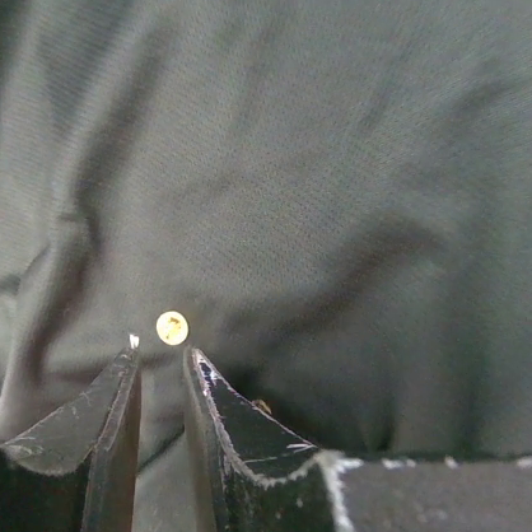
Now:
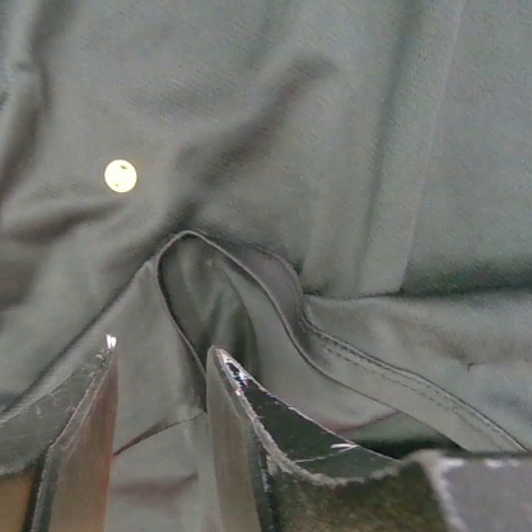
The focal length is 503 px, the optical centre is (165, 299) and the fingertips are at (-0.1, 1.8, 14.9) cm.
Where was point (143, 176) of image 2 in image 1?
[195, 331]
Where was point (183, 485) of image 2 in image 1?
out of view
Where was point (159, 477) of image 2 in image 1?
out of view
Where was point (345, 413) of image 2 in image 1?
out of view
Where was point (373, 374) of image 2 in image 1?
out of view
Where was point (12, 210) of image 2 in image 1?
[57, 352]
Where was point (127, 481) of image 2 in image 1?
out of view
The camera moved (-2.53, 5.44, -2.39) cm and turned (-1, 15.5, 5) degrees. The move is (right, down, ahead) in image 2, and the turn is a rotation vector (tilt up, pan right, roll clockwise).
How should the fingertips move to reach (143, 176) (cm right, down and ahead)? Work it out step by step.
In image 1: (195, 331)
Lens distortion: small
Corrected for the turn = (195, 331) rotated by (1, -15.5, -5) degrees = (60, 326)
Parallax in y = 326 - 176 = 150 px
Pixels from centre = 326 - 299 = 27 px
Depth = (focal length * move down - pixels from centre * move ahead) / parallax = (503 * 5.44 - 27 * (-2.39)) / 150 = (2736.32 - (-64.53)) / 150 = 2800.85 / 150 = 18.7 cm
Right of the camera = (x - centre x) * depth / focal length = (143 - 165) * 18.7 / 503 = -0.8 cm
Down from the camera = (y - centre y) * depth / focal length = (176 - 299) * 18.7 / 503 = -4.6 cm
From the fingertips = (right, down, depth) - fingertips = (-0.8, -4.6, 18.7) - (-0.1, 1.8, 14.9) = (-0.7, -6.4, 3.8) cm
Between the fingers? no
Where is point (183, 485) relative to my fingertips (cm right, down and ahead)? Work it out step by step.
In image 1: out of view, so can't triangulate
Estimated depth ≈ 21.0 cm
Right of the camera = (x - centre x) * depth / focal length = (183 - 165) * 21.0 / 503 = 0.8 cm
Down from the camera = (y - centre y) * depth / focal length = (485 - 299) * 21.0 / 503 = 7.8 cm
From the fingertips = (right, down, depth) - fingertips = (0.8, 7.8, 21.0) - (-0.1, 1.8, 14.9) = (0.9, 6.0, 6.1) cm
Between the fingers? no
